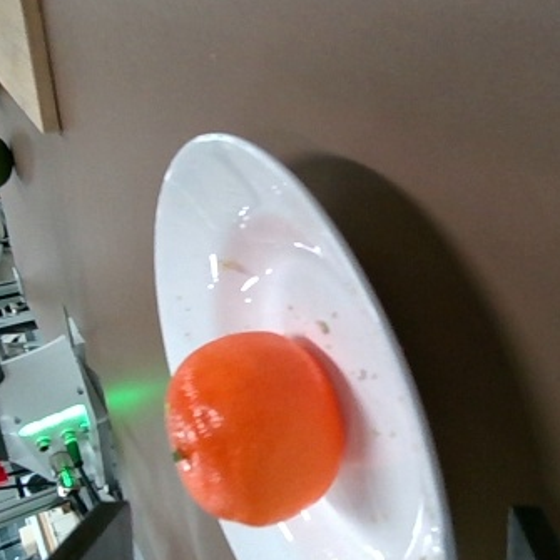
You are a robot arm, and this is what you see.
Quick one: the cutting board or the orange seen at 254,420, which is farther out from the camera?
cutting board
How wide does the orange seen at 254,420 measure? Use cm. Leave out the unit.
6.1
